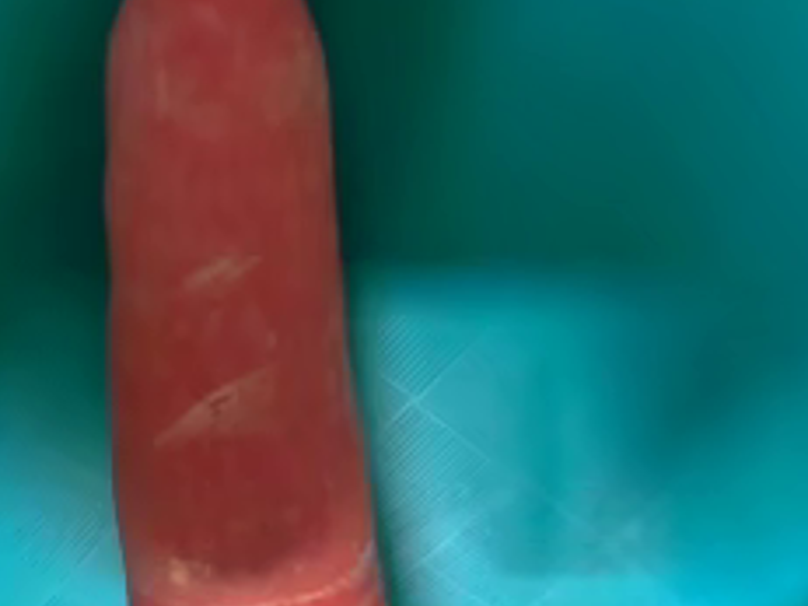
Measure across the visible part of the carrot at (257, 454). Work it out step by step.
Actual span ≈ 1.9 cm
Opposite edges: (116, 469), (363, 443)
Span in the image = √((363 - 116)² + (469 - 443)²) = 248 px
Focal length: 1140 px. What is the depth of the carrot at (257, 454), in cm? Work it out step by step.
Distance = focal length × actual span / span in the image = 1140 × 1.9 / 248 = 8.7 cm
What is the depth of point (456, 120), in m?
0.090
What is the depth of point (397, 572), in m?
0.113
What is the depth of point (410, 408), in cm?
10.3
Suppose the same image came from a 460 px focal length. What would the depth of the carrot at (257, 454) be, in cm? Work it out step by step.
Distance = focal length × actual span / span in the image = 460 × 1.9 / 248 = 3.5 cm
